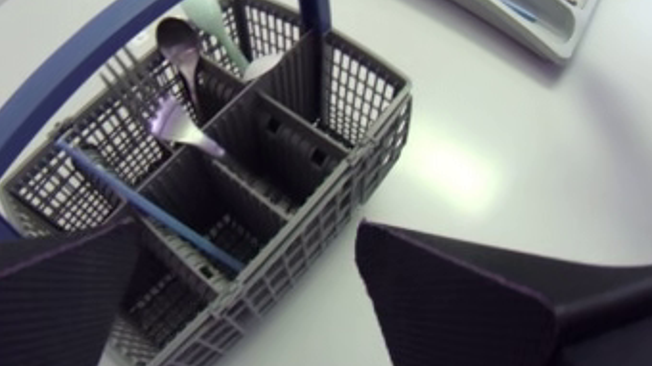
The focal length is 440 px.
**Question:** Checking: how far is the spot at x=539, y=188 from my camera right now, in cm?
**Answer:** 37.4 cm from the camera.

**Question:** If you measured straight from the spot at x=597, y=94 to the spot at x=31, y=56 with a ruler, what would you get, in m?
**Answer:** 0.667 m or so.

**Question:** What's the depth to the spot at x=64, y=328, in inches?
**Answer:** I'd estimate 2.7 in.

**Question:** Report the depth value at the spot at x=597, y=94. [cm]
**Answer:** Looks like 42.0 cm.

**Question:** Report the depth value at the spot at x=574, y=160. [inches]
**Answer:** Maybe 15.2 in.

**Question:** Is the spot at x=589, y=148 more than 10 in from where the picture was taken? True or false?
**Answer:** True.

